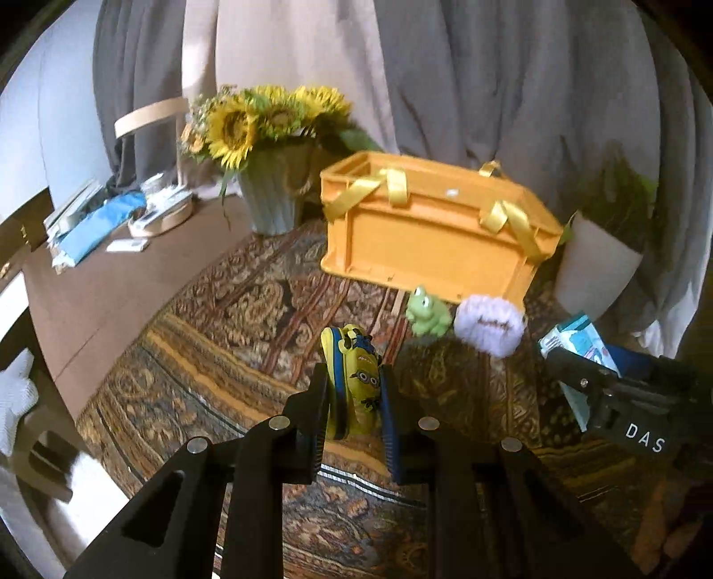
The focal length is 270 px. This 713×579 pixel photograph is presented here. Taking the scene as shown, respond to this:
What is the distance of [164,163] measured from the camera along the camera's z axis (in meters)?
0.610

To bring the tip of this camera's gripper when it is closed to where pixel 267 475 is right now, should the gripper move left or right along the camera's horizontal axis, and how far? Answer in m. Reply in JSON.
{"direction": "left", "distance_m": 0.020}

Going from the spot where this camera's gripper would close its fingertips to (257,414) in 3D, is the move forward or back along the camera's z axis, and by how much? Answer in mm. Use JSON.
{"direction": "forward", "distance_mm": 92}

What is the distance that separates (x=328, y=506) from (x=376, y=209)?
29.1cm

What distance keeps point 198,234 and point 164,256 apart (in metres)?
0.089

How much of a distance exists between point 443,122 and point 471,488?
1.627ft

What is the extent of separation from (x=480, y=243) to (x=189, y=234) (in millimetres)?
525

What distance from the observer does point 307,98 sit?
334 mm

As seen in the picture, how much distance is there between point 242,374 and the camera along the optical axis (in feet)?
0.830

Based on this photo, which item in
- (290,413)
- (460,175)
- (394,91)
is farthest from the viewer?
(394,91)

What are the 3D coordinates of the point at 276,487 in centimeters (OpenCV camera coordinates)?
(-1.8, 4.4, 5.2)

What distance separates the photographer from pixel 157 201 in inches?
19.69

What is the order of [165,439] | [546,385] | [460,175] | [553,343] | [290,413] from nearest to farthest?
1. [290,413]
2. [553,343]
3. [165,439]
4. [546,385]
5. [460,175]

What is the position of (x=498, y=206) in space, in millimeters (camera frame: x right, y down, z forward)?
(148, -97, 237)

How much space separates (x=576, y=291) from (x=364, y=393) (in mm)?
417

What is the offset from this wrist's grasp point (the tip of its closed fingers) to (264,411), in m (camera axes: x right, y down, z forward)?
(-0.080, 0.064, 0.095)

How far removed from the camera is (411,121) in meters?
0.453

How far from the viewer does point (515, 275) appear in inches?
11.46

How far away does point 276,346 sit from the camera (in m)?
0.283

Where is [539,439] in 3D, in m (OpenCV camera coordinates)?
(0.187, 0.138, 0.201)

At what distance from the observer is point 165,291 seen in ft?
1.117

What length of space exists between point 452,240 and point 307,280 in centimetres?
19.6

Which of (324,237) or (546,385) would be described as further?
(324,237)

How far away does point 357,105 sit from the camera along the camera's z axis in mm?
407

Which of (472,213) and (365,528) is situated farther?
(472,213)

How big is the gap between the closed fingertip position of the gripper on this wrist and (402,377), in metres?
0.146
